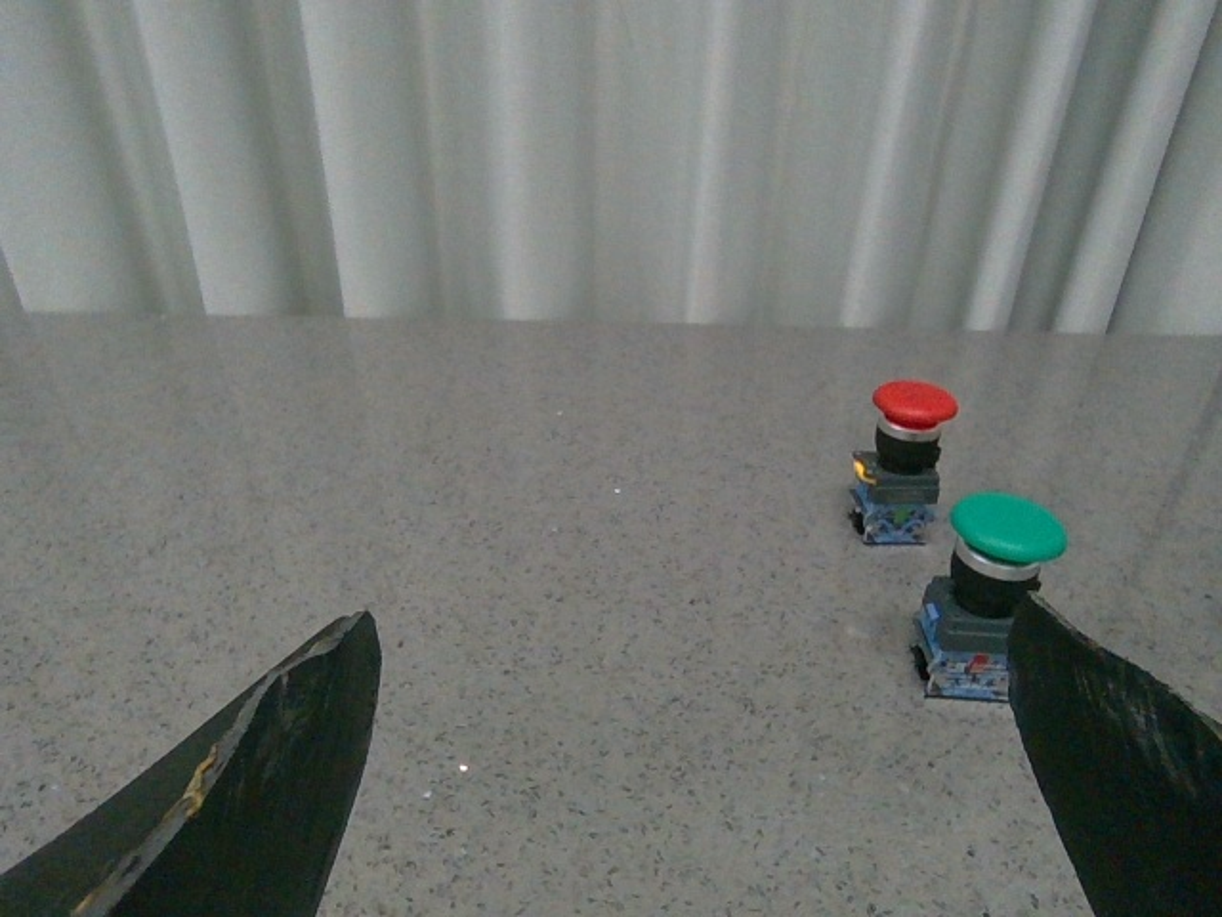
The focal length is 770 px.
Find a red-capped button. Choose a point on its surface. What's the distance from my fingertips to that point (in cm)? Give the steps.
Where the fingertips would meet: pixel (677, 630), depth ≈ 10.2 cm
Red-capped button: pixel (909, 402), depth ≈ 35.4 cm
Forward = object depth - fingertip depth = 35.4 - 10.2 = 25.2 cm
Right of the fingertips ≈ 13.1 cm
Down from the fingertips ≈ -5.3 cm
Distance = √(forward² + right² + down²) = √(25.2² + 13.1² + (-5.3)²) = 28.9 cm
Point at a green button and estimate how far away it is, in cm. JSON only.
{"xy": [1003, 526], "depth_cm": 26.2}
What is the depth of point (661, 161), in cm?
62.6
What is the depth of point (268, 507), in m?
0.409
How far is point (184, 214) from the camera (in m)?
0.651
